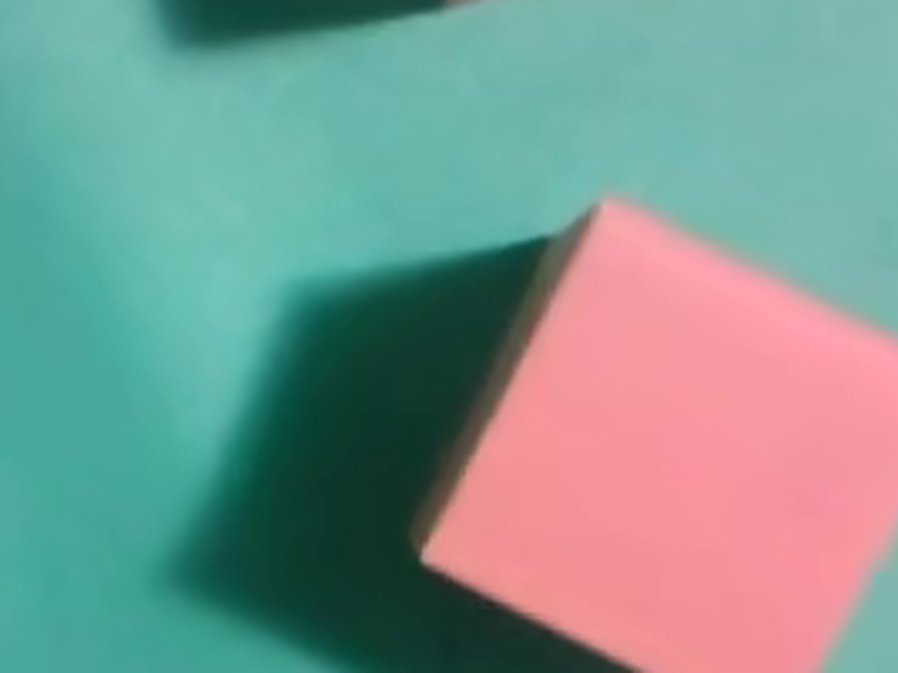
Width-wise, the cube at x=681, y=483 comes in at 3.1 centimeters.
